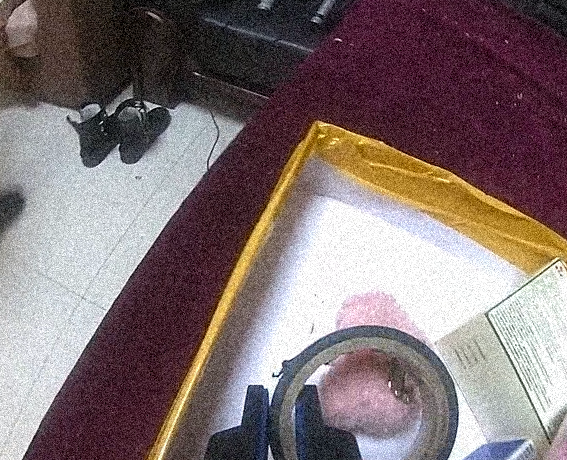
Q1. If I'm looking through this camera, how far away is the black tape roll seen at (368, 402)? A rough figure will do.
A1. roughly 13 cm

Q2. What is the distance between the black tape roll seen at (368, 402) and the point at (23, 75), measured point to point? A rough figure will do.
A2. roughly 155 cm

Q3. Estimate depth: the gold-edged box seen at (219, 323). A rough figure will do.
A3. roughly 12 cm

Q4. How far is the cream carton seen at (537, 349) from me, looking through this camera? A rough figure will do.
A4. roughly 13 cm

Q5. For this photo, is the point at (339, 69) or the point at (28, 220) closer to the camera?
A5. the point at (339, 69)

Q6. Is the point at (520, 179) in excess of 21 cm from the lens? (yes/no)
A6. yes

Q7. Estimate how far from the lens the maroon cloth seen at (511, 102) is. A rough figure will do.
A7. roughly 32 cm

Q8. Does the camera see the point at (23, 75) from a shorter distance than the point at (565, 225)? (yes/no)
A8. no

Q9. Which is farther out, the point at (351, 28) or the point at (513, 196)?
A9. the point at (351, 28)

